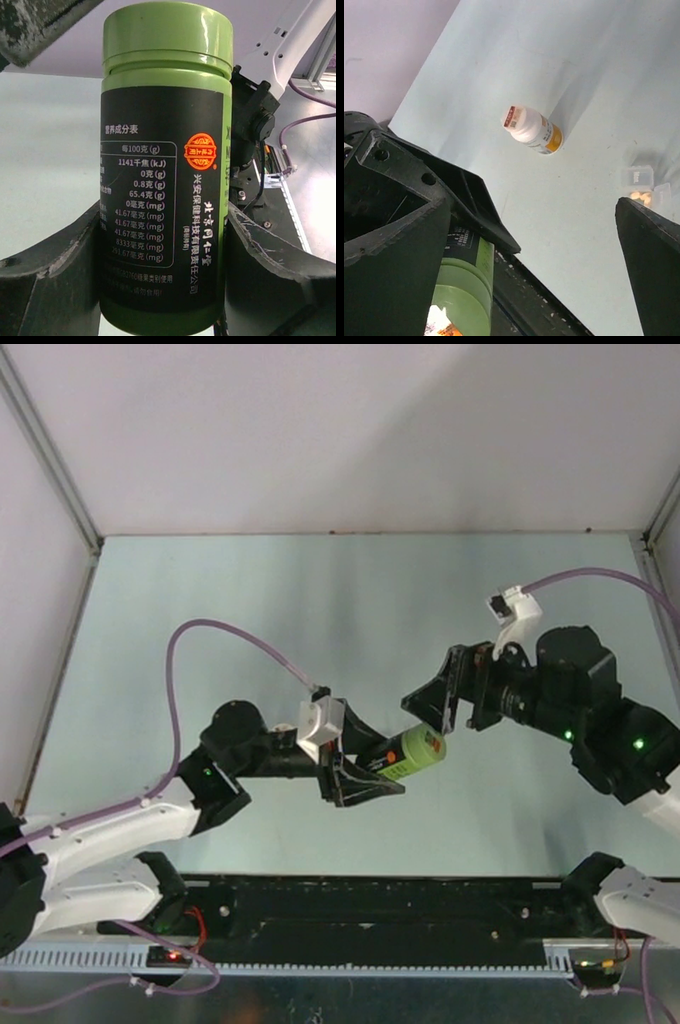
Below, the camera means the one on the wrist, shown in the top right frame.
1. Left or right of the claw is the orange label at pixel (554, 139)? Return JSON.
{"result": "right"}
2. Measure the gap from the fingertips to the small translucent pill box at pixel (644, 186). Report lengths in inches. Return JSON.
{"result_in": 10.7}
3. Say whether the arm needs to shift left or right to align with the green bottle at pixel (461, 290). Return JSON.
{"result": "left"}
